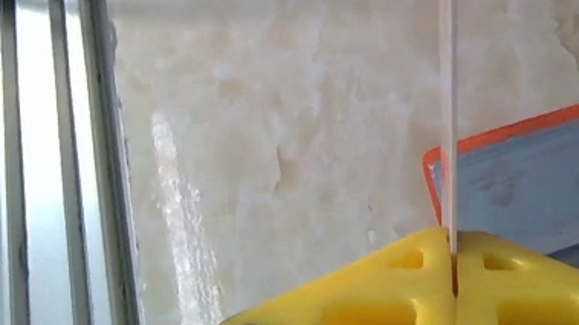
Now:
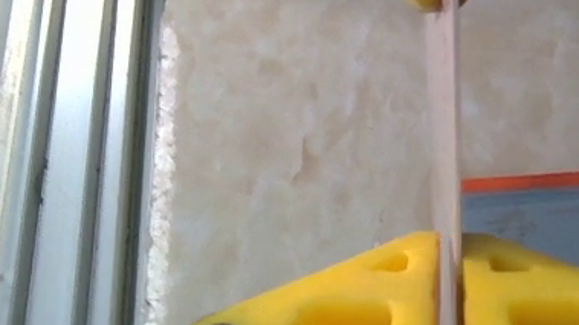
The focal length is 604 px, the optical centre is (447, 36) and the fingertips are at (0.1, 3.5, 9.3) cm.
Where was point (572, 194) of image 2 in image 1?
[550, 133]
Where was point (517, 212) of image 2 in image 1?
[500, 164]
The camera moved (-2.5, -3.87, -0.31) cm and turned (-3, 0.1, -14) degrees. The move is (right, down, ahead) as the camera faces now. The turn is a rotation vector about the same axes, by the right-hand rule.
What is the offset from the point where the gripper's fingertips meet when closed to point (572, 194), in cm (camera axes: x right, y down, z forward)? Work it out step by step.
In image 1: (550, 133)
Lens distortion: small
With the camera's turn undone = (550, 133) rotated by (3, -0.1, 14) degrees = (526, 123)
Disparity in y = 123 − 194 = -71 px
Pixels from centre = 123 − 36 = 87 px
Depth = (focal length × move down − pixels from centre × move ahead) / disparity = (604 × (-3.87) − 87 × (-0.31)) / (-71) = (-2337.48 − (-26.97)) / (-71) = -2310.51 / (-71) = 32.5 cm
Right of the camera = (x − centre x) × depth / focal length = (572 − 447) × 32.5 / 604 = 6.7 cm
Down from the camera = (y − centre y) × depth / focal length = (194 − 36) × 32.5 / 604 = 8.5 cm
From the fingertips = (right, down, depth) − fingertips = (6.7, 8.5, 32.5) − (0.1, 3.5, 9.3) = (6.6, 5.0, 23.2) cm
Is that point where the fingertips would close? no
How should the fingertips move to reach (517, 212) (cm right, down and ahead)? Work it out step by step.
In image 1: (500, 164)
Lens distortion: small
With the camera's turn undone = (500, 164) rotated by (3, -0.1, 14) degrees = (470, 140)
Disparity in y = 140 − 212 = -72 px
Pixels from centre = 140 − 36 = 104 px
Depth = (focal length × move down − pixels from centre × move ahead) / disparity = (604 × (-3.87) − 104 × (-0.31)) / (-72) = (-2337.48 − (-32.24)) / (-72) = -2305.24 / (-72) = 32.0 cm
Right of the camera = (x − centre x) × depth / focal length = (517 − 447) × 32.0 / 604 = 3.7 cm
Down from the camera = (y − centre y) × depth / focal length = (212 − 36) × 32.0 / 604 = 9.3 cm
From the fingertips = (right, down, depth) − fingertips = (3.7, 9.3, 32.0) − (0.1, 3.5, 9.3) = (3.6, 5.8, 22.7) cm
Is that point where the fingertips would close? no
